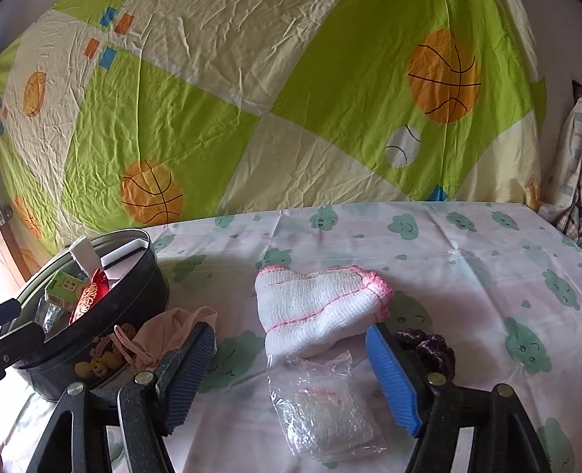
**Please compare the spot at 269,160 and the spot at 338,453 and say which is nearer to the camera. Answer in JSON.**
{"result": "spot at 338,453"}

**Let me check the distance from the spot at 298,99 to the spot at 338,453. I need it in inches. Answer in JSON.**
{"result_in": 16.1}

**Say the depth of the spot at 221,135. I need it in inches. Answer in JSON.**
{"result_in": 14.9}

